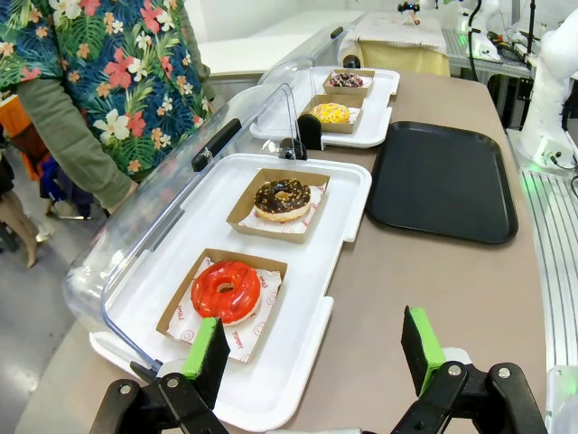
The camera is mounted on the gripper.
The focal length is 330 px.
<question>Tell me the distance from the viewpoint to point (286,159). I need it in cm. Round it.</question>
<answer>61 centimeters</answer>
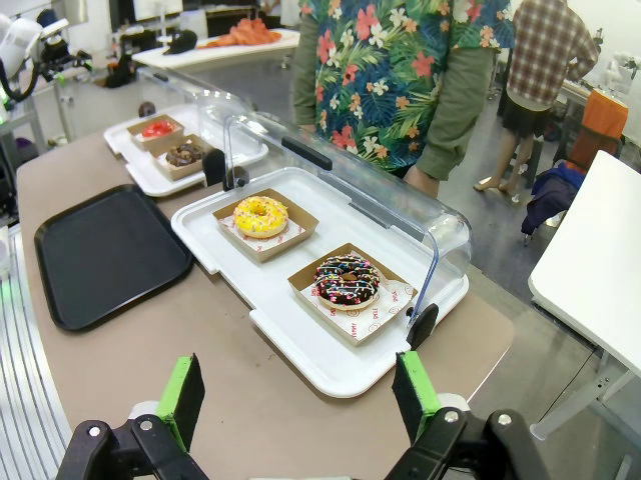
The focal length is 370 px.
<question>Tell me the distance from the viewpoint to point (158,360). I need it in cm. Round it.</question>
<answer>45 centimeters</answer>
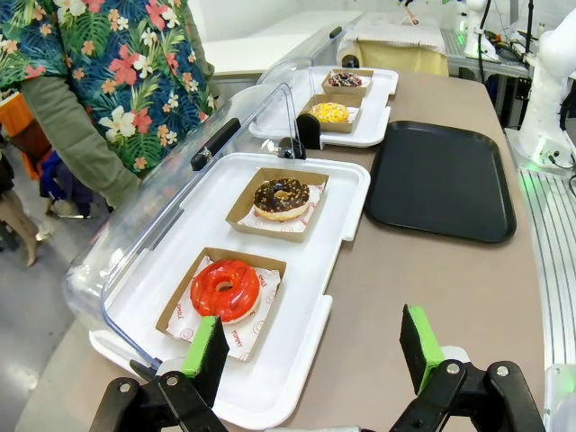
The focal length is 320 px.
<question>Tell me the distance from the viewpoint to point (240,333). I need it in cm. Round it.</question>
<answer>39 centimeters</answer>
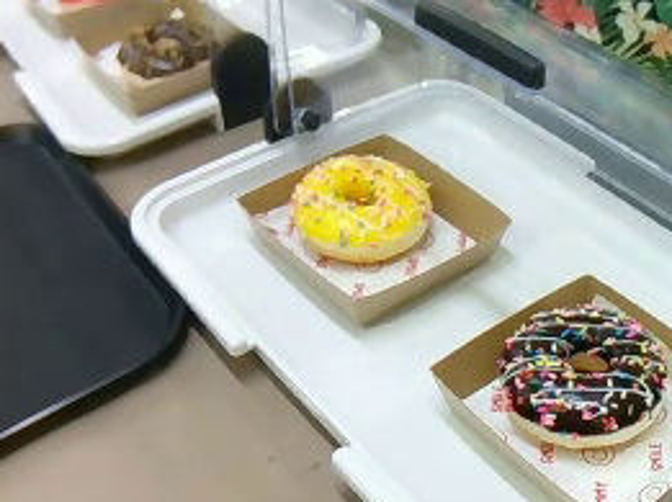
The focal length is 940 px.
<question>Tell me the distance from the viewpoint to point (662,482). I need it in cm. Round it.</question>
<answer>44 centimeters</answer>
